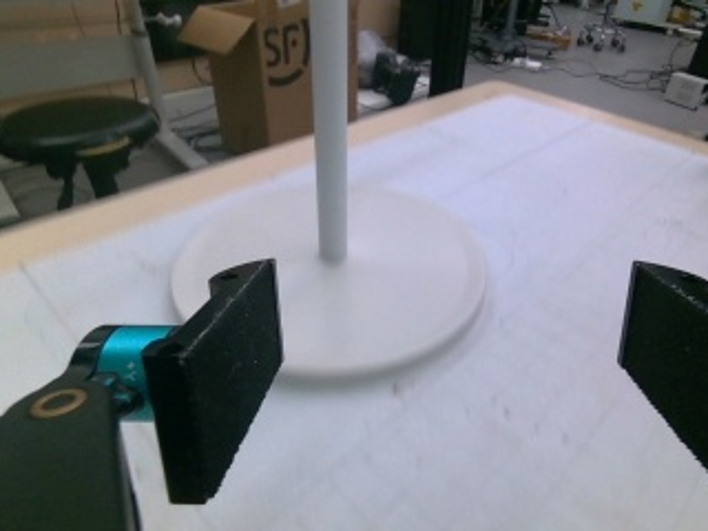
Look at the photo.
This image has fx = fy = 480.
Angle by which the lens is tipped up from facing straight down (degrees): 53
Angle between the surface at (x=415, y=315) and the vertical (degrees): 90
